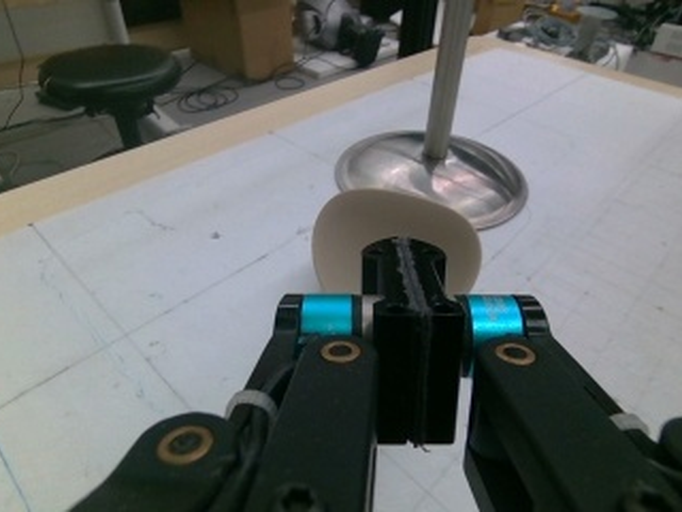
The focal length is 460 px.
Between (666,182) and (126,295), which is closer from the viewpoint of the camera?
(126,295)

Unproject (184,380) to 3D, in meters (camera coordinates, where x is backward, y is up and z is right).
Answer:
(-0.219, -0.058, -0.073)

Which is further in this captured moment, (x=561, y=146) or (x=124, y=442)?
(x=561, y=146)

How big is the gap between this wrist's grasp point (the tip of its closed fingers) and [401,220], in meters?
0.13

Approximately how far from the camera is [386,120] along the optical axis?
444 millimetres

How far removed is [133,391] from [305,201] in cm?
17.2

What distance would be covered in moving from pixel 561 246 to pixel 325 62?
7.596 ft

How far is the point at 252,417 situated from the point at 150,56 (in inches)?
51.05

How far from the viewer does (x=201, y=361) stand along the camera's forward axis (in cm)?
22.6

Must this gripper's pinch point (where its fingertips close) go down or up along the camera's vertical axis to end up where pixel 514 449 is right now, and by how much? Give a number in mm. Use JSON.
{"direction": "down", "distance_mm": 17}

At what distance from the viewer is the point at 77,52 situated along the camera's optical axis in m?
1.16

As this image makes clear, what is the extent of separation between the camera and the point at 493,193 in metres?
0.34

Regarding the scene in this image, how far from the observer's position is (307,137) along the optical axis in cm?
41.4

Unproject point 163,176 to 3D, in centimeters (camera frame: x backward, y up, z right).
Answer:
(-35.6, 6.1, -13.5)

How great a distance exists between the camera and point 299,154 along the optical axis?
15.28 inches

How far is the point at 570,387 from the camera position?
61 mm

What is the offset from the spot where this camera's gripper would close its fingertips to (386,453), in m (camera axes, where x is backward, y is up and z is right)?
(-0.080, -0.075, 0.006)

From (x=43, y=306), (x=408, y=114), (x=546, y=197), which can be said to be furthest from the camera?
(x=408, y=114)

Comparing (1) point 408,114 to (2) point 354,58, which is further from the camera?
(2) point 354,58

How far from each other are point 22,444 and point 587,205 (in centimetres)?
36.7

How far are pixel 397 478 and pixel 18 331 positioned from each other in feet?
0.66

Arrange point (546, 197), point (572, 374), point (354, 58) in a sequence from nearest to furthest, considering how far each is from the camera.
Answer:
point (572, 374) < point (546, 197) < point (354, 58)

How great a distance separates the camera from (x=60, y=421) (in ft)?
0.66

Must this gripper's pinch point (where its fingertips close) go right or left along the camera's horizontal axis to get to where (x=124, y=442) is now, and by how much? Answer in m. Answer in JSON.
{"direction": "left", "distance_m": 0.103}

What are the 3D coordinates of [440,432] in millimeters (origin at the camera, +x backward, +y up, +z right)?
(-77, -30, 17)

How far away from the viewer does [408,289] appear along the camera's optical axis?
0.08 m

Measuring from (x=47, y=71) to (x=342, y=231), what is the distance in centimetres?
113.9
